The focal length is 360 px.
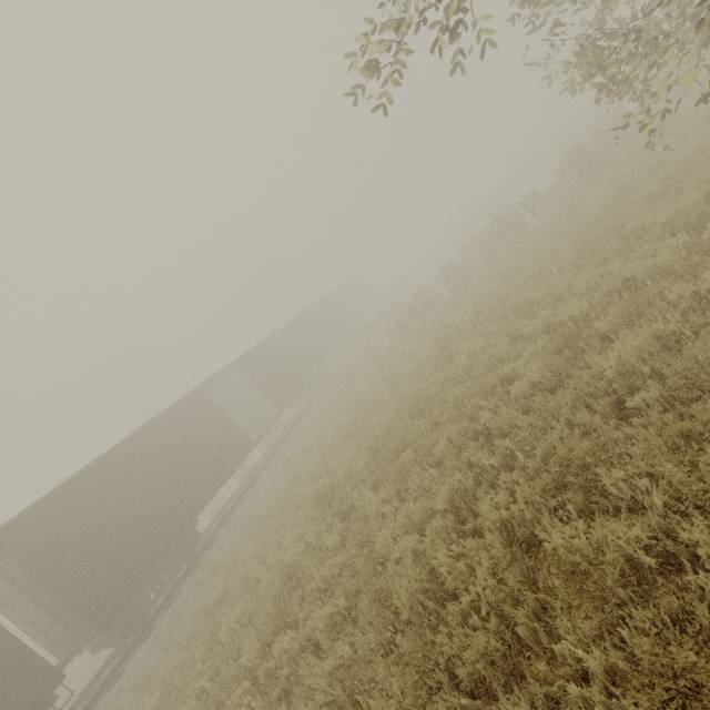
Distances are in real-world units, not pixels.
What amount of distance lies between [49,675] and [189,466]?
6.11m

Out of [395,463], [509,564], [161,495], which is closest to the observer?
[509,564]

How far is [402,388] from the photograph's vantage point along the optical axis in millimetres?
10922

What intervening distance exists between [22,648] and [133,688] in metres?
2.62

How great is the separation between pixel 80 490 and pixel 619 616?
42.4ft

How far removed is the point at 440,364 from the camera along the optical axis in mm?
10273

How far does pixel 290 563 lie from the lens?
26.8 ft

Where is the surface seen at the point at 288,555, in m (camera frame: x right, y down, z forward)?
(-1.41, 4.27, 7.58)

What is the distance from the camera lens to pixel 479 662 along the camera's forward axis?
3303mm

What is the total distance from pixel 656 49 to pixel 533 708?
9.08m

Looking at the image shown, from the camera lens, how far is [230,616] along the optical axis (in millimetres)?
7383

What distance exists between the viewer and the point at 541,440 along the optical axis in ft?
15.4

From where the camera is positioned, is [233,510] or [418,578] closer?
[418,578]

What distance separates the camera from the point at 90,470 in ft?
36.0

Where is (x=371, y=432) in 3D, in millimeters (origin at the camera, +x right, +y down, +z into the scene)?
(431, 2067, 9516)

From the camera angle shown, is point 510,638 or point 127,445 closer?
point 510,638

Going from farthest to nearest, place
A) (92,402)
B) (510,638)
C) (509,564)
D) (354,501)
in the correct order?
(92,402)
(354,501)
(509,564)
(510,638)

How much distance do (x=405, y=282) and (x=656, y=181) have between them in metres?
31.9

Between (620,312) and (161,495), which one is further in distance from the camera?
(161,495)

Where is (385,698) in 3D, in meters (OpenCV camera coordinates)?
(0.31, 3.48, 3.60)
